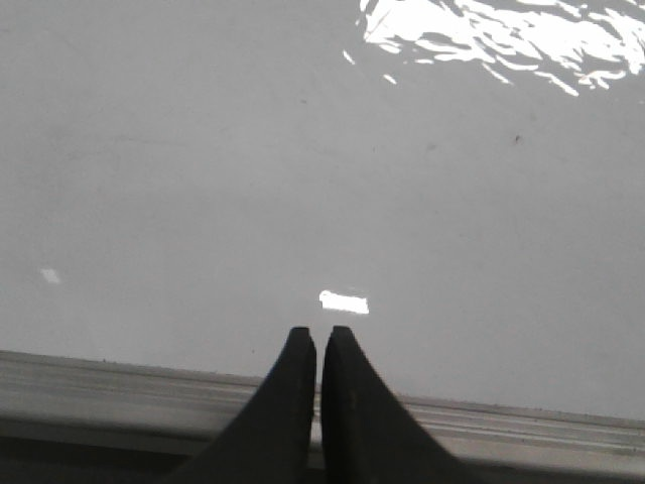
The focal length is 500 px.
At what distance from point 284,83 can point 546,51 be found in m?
0.097

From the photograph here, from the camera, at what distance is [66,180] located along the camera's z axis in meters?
0.170

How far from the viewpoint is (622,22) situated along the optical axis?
0.186 metres

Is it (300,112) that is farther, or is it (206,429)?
(300,112)

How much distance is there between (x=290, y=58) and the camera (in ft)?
0.583

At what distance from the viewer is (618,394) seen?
0.177 m

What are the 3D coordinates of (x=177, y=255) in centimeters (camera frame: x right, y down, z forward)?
(-5.0, 1.2, 17.1)

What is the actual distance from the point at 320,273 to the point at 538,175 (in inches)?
3.39

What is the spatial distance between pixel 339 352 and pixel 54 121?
13.4 cm

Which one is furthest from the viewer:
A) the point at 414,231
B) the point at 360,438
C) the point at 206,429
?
the point at 414,231

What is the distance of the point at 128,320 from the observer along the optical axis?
169mm

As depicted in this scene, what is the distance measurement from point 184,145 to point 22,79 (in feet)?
0.193

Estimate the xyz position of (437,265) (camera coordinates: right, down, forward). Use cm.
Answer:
(4.1, 1.5, 17.6)

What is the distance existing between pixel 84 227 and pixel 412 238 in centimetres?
11.3

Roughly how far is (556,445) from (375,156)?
0.118 metres

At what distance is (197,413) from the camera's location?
0.159 m

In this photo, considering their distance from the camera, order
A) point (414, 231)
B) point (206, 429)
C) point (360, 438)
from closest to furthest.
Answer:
point (360, 438)
point (206, 429)
point (414, 231)

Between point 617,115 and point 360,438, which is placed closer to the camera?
point 360,438

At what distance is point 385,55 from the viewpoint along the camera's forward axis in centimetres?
18.0

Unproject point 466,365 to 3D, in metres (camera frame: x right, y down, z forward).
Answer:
(0.050, 0.050, 0.175)

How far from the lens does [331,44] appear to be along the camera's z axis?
0.179 metres

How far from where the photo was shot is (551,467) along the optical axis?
0.555 feet
